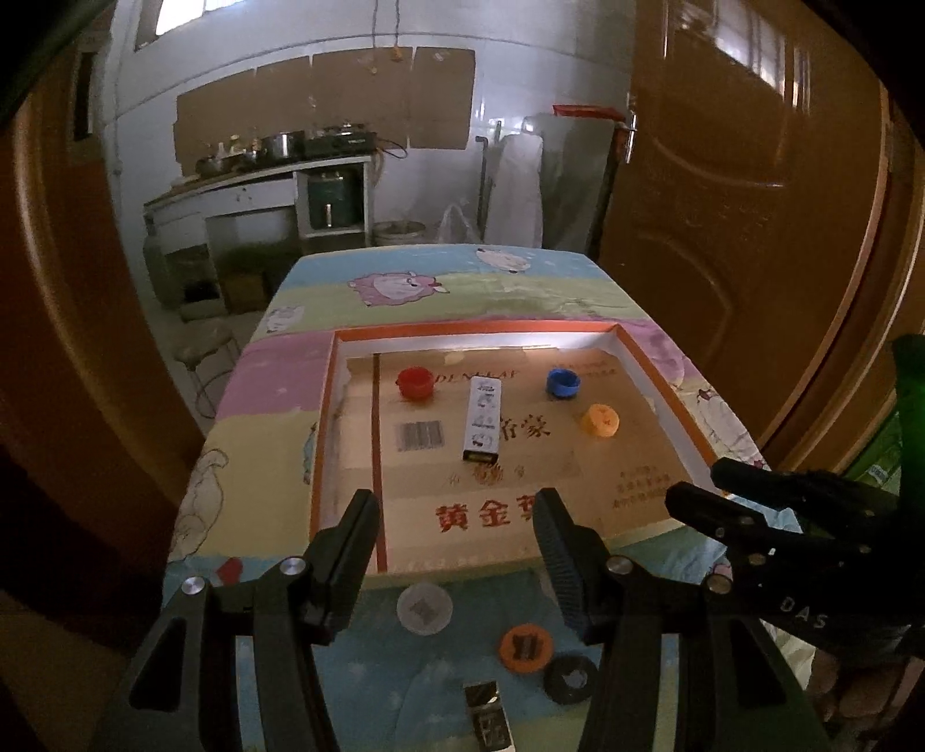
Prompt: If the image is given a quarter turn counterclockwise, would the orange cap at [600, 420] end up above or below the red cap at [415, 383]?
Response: above

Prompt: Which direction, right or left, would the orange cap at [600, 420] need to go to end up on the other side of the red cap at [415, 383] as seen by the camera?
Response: left

